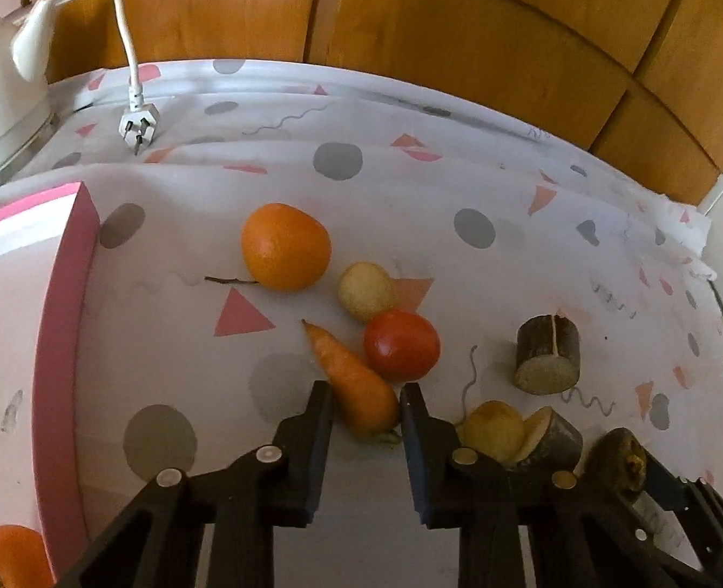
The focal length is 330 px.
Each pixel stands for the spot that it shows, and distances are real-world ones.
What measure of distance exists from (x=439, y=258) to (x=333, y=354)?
92 mm

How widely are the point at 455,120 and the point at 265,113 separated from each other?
0.655 feet

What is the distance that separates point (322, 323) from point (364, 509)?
80 millimetres

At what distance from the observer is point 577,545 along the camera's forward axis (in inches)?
1.59

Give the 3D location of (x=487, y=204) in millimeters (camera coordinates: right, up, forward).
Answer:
(91, 66, 222)

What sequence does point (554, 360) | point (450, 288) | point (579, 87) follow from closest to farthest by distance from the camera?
point (554, 360) < point (450, 288) < point (579, 87)

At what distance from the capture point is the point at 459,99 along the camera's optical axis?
30.1 centimetres

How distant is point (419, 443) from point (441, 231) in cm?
14.7

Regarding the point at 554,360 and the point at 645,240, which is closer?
the point at 554,360

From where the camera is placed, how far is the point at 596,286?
8.49 inches

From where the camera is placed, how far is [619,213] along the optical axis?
0.250 meters

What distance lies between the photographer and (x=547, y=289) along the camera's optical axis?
0.648 feet

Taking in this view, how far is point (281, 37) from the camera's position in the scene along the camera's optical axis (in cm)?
25.0

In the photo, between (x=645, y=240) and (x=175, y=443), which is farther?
(x=645, y=240)

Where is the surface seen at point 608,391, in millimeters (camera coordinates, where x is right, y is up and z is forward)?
(157, -61, 161)

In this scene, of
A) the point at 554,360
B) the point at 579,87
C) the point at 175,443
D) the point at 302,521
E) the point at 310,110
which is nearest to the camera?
the point at 302,521

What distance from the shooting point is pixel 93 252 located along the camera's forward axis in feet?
0.434

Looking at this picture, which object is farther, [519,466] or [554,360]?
[554,360]

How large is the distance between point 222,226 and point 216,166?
45 mm

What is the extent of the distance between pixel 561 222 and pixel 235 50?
13.86 inches

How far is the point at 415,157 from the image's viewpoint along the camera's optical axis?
0.666 feet

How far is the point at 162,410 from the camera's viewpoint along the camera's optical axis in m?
0.104

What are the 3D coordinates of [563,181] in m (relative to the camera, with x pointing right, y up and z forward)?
(0.216, 0.122, 0.294)
